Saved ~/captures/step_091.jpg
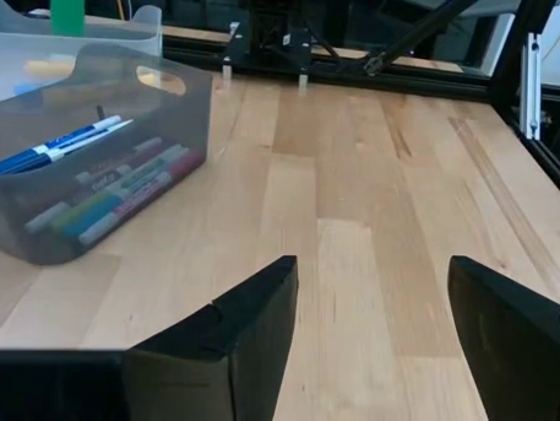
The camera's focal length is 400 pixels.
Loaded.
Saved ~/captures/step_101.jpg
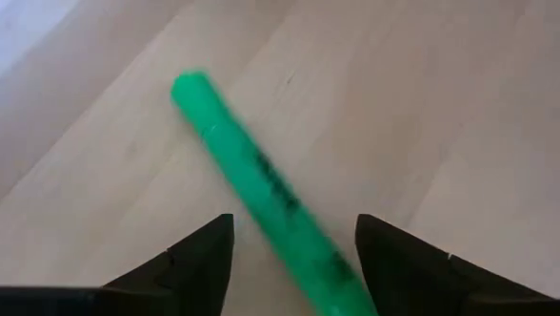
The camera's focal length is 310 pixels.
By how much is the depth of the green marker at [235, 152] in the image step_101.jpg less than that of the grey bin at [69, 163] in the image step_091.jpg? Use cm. 12.9 cm
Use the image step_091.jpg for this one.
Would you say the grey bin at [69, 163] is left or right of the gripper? left
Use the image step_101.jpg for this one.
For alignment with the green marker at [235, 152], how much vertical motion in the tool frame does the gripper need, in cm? up: 2.4 cm
